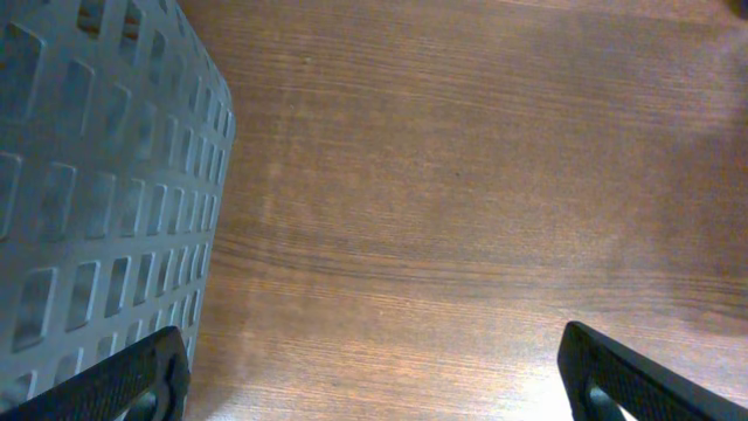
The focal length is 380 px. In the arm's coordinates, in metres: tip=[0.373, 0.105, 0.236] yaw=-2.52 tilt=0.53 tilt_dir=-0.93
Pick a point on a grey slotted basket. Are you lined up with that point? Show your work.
Grey slotted basket: at (95, 176)
Spot straight below the gripper: (378, 269)
Error right in the image ≈ -0.124 m
Error up in the image ≈ 0.053 m
Image right, in the arm's axes = (cos(yaw), sin(yaw)) = (cos(-2.52), sin(-2.52)) = (-0.813, -0.582)
Image up, in the arm's axes = (-sin(yaw), cos(yaw)) = (0.582, -0.813)
Move = error right × image right + error up × image up = -0.124 × (-0.813, -0.582) + 0.053 × (0.582, -0.813) = (0.132, 0.029) m
New position = tip + move = (0.373, 0.105) + (0.132, 0.029) = (0.505, 0.134) m
Length of the move = √(0.132² + 0.029²) = 0.135 m
Lined up (within 0.02 m)? 0.135 ≥ 0.02, so no
